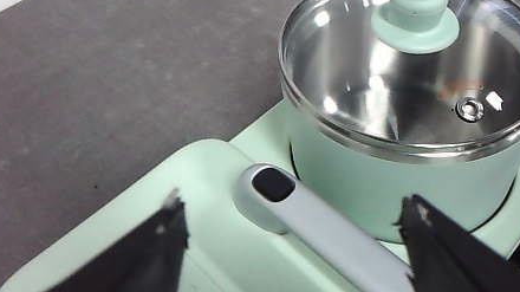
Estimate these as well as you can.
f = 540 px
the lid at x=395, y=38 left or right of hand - Right
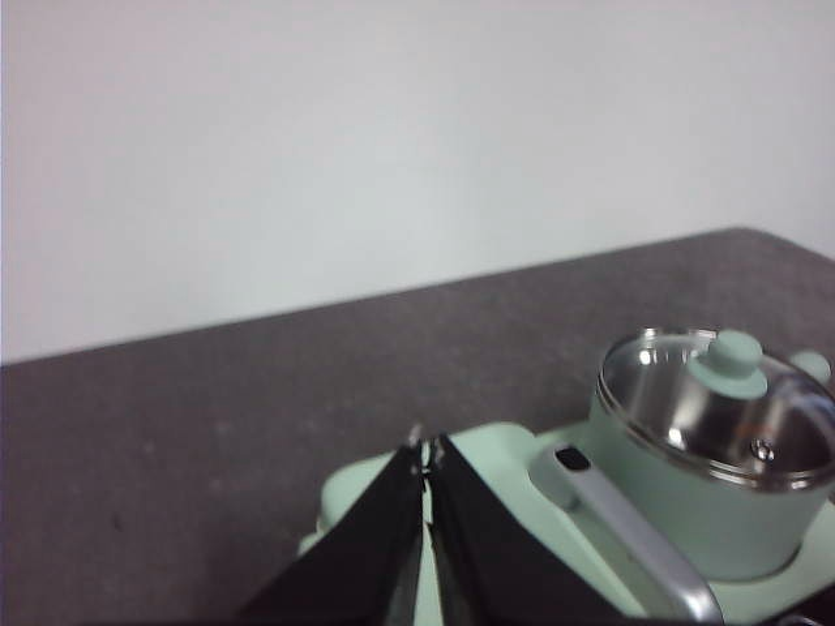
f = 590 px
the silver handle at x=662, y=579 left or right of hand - Right
